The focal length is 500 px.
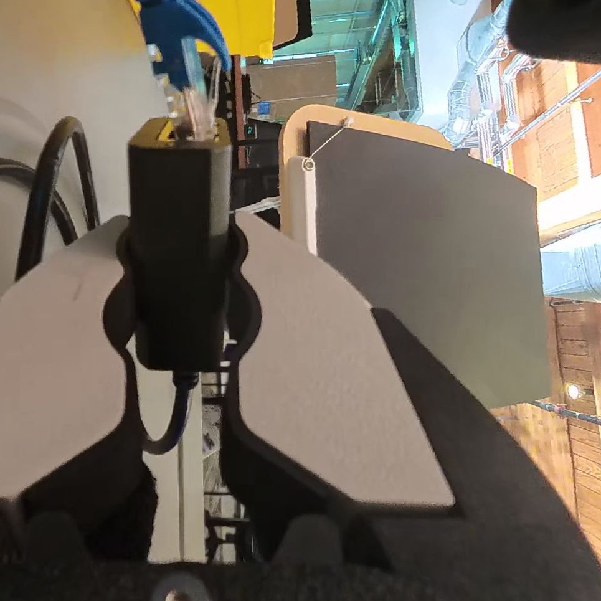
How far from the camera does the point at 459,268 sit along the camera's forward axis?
623mm

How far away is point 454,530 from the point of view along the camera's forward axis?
68 mm

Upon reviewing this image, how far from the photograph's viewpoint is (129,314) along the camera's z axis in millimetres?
101

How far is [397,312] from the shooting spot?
546 millimetres

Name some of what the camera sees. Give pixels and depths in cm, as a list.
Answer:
- black switch (180,217): 9.9 cm
- plug (197,107): 9.9 cm

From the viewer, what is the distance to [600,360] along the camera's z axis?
4.290m

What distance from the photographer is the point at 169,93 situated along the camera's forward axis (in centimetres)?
9.7

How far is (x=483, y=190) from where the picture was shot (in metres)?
0.674

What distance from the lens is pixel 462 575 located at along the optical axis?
0.064 m
